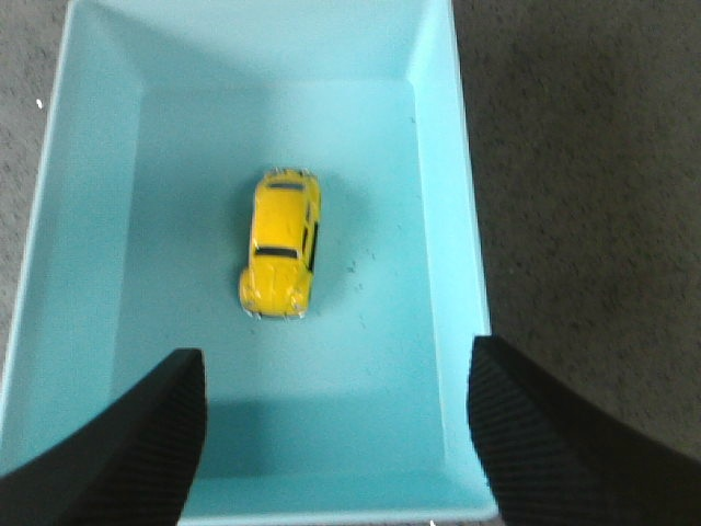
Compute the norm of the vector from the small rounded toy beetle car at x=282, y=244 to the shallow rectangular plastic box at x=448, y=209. 0.108 m
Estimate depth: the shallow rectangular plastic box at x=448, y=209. 0.338 m
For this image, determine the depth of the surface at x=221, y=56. 0.390 m
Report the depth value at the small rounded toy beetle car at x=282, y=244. 0.343 m
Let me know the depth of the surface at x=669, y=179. 0.411 m
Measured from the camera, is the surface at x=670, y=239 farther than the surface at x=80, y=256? Yes
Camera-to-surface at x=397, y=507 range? 0.257 m
